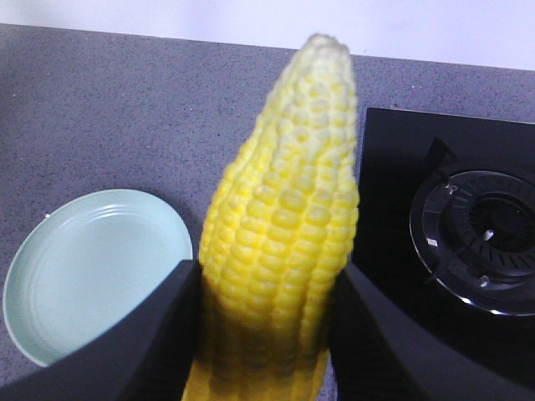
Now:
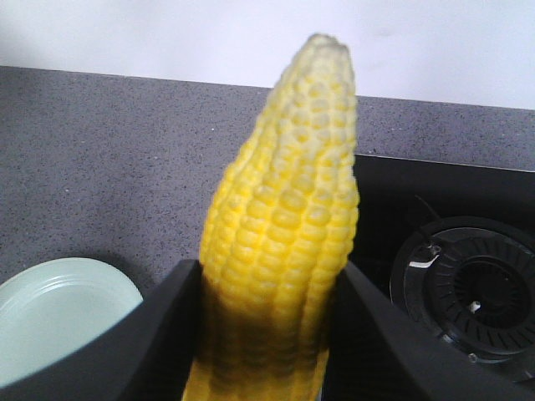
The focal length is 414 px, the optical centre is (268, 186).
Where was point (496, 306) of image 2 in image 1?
[509, 233]
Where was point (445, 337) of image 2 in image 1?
[459, 261]
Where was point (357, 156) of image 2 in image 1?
[379, 110]
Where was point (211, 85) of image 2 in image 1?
[241, 46]
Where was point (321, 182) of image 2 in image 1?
moved
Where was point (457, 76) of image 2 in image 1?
[475, 37]
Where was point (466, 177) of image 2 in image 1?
[481, 129]
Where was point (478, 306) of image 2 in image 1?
[491, 233]
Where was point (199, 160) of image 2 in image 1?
[231, 112]
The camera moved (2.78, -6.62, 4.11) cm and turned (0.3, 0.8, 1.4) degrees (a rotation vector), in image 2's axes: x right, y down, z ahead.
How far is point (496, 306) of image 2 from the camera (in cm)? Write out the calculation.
Match in image 1: (509, 233)
Lens distortion: small
Corrected for the turn = (509, 233) rotated by (-0.3, -0.8, -1.4) degrees = (503, 229)
Parallax in y = 229 - 306 = -77 px
Pixels from centre = 229 - 186 = 43 px
Depth = (focal length × move down - pixels from centre × move ahead) / parallax = (414 × (-6.62) - 43 × 4.11) / (-77) = (-2740.68 - 176.73) / (-77) = -2917.41 / (-77) = 37.9 cm
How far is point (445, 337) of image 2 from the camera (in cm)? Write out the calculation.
Match in image 1: (459, 261)
Lens distortion: small
Corrected for the turn = (459, 261) rotated by (-0.3, -0.8, -1.4) degrees = (454, 258)
Parallax in y = 258 - 337 = -79 px
Pixels from centre = 258 - 186 = 72 px
Depth = (focal length × move down - pixels from centre × move ahead) / parallax = (414 × (-6.62) - 72 × 4.11) / (-79) = (-2740.68 - 295.92) / (-79) = -3036.6 / (-79) = 38.4 cm
